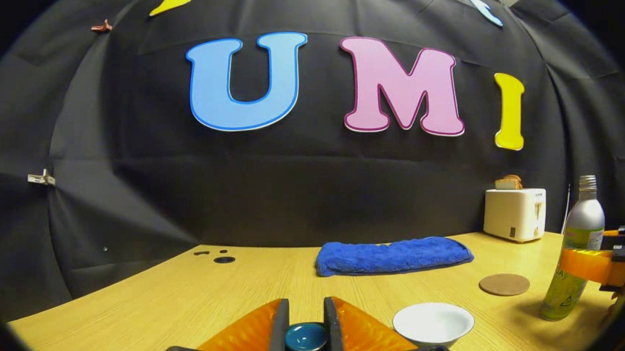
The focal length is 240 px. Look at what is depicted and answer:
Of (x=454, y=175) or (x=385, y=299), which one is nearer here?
(x=385, y=299)

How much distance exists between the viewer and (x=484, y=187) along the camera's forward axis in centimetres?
60.3

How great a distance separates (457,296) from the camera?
25.5 centimetres

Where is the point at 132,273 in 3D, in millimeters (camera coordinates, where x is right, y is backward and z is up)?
(-517, -460, -306)

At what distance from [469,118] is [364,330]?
0.725 meters

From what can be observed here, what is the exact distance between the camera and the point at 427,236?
62.7 cm

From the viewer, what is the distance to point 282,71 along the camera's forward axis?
54.2 cm

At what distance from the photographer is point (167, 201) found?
575mm

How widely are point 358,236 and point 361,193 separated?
14.0cm

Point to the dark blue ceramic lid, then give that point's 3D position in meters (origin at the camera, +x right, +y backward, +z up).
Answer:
(306, 337), at (-0.002, -0.089, -0.091)

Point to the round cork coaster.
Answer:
(503, 284)

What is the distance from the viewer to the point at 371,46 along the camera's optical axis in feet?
1.793

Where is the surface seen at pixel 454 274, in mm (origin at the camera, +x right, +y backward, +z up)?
(272, -344, -205)

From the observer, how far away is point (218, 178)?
22.81 inches

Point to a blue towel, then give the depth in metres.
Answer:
[393, 254], 0.461 metres

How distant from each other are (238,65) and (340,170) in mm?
418

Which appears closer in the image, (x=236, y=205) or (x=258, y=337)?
(x=258, y=337)

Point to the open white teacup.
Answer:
(432, 323)

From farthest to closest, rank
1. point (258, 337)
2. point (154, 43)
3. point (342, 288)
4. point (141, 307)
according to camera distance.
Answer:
point (154, 43) → point (342, 288) → point (141, 307) → point (258, 337)

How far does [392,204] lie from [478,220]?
0.340m

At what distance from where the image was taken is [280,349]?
7.2 centimetres
